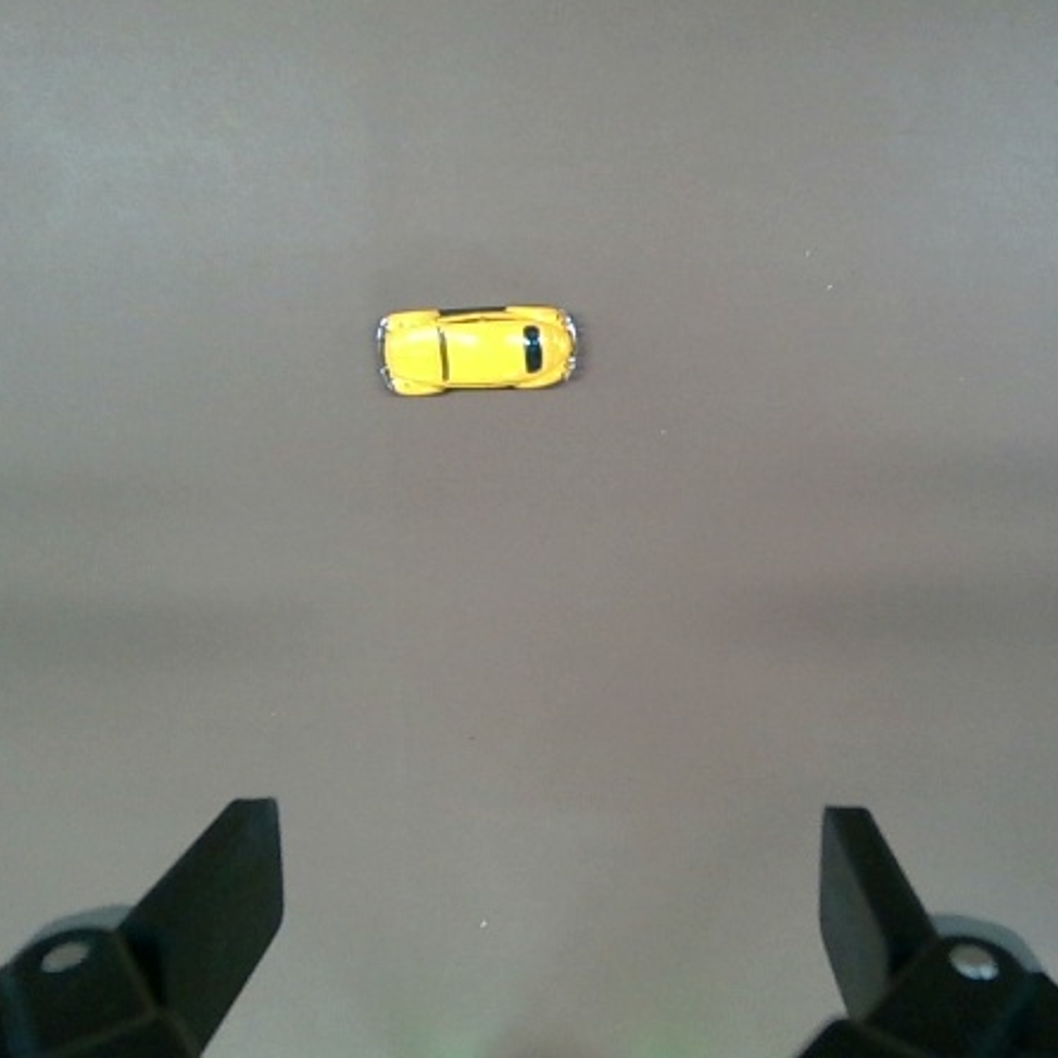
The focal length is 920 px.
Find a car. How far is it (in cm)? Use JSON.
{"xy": [495, 345], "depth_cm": 50.6}
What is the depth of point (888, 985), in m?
0.11
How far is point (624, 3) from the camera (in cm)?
49.8
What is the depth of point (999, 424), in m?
0.55
